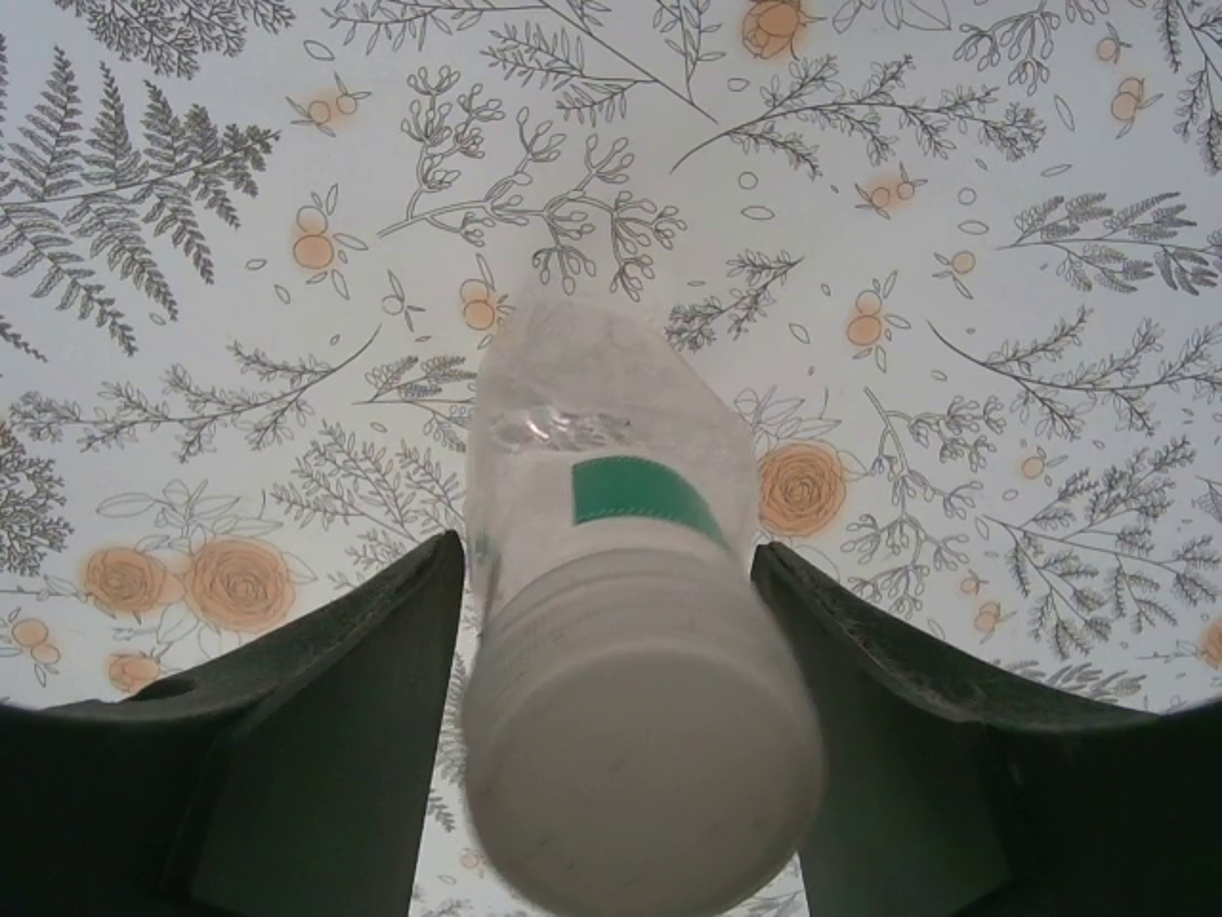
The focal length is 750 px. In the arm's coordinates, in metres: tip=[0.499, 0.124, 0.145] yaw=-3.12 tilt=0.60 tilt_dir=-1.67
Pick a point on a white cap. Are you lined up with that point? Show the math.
White cap: pixel (646, 774)
Spot straight below the gripper: (605, 552)
Gap right in the picture ≈ 0.000 m
Gap up in the picture ≈ 0.000 m
Picture right, in the arm's axes = (cos(yaw), sin(yaw)) = (cos(-3.12), sin(-3.12)) = (-1.000, -0.022)
Picture up, in the arm's axes = (-sin(yaw), cos(yaw)) = (0.022, -1.000)
Move = gap right * picture right + gap up * picture up = 0.000 * (-1.000, -0.022) + 0.000 * (0.022, -1.000) = (0.000, 0.000) m
New position = tip + move = (0.499, 0.124) + (0.000, 0.000) = (0.499, 0.124) m
Distance to move = sqrt(0.000^2 + 0.000^2) = 0.000 m
Lined up (within 0.02 m)? 0.000 < 0.02, so yes
